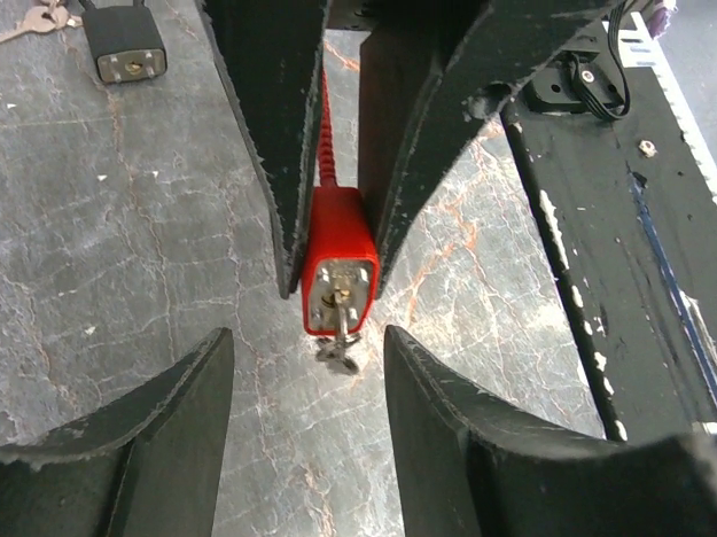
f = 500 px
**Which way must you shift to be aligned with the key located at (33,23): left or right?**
Left, as far as I can tell.

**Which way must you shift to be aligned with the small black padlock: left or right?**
Left, as far as I can tell.

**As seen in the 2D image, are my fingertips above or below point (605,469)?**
The fingertips appear above point (605,469) in the 2D image.

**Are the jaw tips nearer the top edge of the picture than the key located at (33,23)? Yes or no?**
No.

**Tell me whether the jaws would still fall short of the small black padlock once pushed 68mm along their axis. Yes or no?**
yes

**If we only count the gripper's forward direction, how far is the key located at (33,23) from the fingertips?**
177mm.

